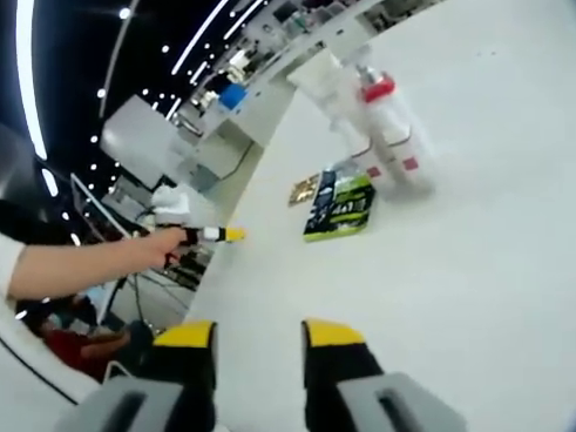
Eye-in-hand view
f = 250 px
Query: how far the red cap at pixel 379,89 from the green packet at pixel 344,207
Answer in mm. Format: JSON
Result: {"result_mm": 182}
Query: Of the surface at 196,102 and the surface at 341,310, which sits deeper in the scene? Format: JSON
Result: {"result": "surface at 196,102"}
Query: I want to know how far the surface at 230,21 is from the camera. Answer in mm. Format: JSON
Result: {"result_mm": 4421}
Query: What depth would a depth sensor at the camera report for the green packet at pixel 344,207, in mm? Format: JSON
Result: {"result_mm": 352}
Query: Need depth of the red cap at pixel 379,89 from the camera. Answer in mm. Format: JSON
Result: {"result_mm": 207}
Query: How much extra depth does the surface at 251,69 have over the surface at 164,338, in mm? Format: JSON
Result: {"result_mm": 4864}
